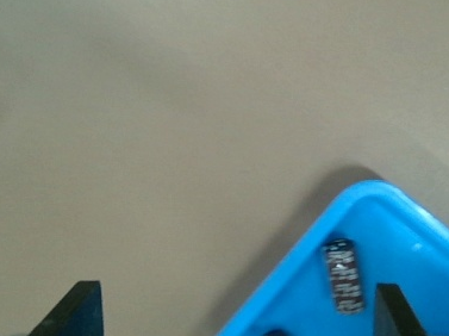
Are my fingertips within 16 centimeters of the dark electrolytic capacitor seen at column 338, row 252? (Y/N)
N
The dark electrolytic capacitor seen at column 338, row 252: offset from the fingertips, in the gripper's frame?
right: 7.2 centimeters, then down: 6.2 centimeters, then forward: 23.3 centimeters
